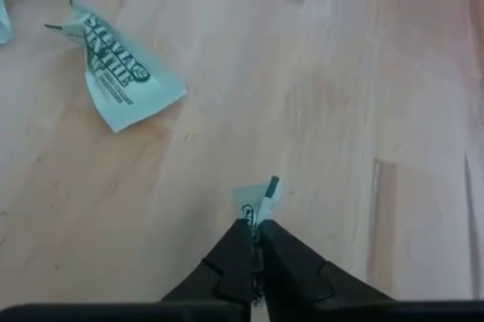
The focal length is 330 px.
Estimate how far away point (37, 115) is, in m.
0.13
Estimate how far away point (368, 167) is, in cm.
14.4
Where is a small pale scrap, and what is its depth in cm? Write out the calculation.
Location: (134, 87)
Opposite edges: (67, 23), (154, 114)
Apparent size = √((154 - 67)² + (114 - 23)²) = 126 px
Physical size ≈ 5.2 cm
Distance = focal length · physical size / apparent size = 330 · 5.2 / 126 = 13.6 cm
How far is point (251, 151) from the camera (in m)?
0.14
